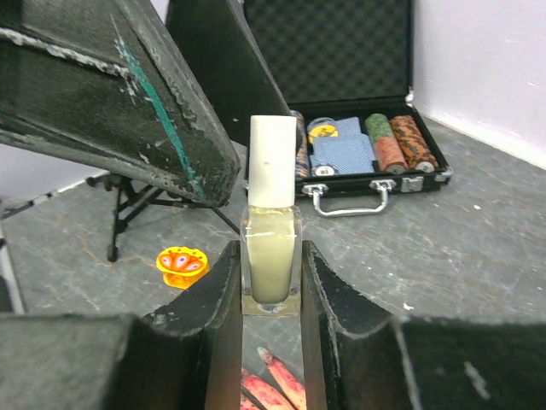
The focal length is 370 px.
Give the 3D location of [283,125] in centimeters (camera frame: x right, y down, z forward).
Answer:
(0.4, -2.6, 12.1)

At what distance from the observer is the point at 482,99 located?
61.8 cm

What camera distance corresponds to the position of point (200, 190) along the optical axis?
3.66 inches

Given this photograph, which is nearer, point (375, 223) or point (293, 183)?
point (293, 183)

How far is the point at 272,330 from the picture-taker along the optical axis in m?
0.405

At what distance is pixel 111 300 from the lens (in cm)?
45.2

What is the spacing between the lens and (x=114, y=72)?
0.086 m

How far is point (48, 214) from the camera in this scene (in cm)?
57.9

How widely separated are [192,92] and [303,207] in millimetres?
462

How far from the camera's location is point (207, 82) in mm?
165

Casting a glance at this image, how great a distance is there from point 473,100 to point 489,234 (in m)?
0.277

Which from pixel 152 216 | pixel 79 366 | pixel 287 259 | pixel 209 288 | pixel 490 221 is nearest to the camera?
pixel 79 366

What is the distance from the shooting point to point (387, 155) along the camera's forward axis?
544 mm

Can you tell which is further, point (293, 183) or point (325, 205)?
point (325, 205)

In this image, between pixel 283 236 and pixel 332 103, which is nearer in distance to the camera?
pixel 283 236

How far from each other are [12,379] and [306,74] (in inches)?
27.20

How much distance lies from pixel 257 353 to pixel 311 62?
503 mm

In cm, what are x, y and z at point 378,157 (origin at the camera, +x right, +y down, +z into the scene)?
(16.1, -7.2, 56.0)

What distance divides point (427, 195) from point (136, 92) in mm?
522

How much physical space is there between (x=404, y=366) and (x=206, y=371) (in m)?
0.039

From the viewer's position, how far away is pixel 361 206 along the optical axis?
53.0cm

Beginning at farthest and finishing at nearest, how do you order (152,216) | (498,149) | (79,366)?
1. (498,149)
2. (152,216)
3. (79,366)

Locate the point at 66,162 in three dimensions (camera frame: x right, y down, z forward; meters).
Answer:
(-0.375, -0.077, 0.673)
